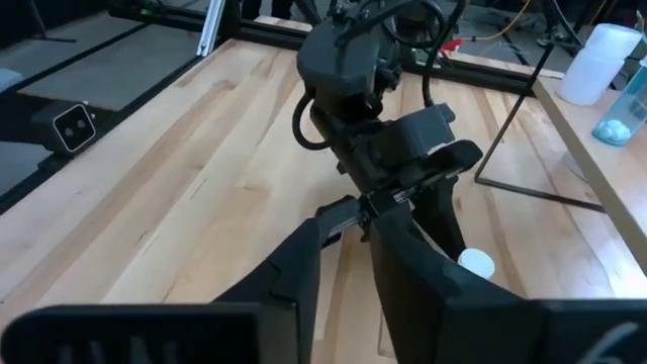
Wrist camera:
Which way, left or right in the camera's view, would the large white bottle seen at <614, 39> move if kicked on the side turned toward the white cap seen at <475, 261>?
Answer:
right
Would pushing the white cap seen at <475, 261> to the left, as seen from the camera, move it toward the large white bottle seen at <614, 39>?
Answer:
no
